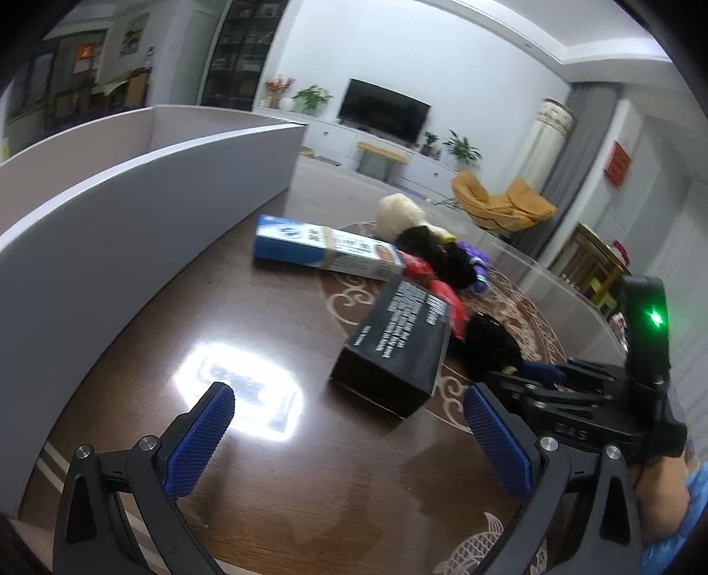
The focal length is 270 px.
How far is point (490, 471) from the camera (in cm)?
14.3
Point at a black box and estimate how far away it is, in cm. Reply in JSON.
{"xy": [389, 362], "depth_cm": 14.5}
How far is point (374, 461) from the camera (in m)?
0.13
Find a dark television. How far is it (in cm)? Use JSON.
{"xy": [389, 113], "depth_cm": 221.3}
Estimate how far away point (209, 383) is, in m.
0.14
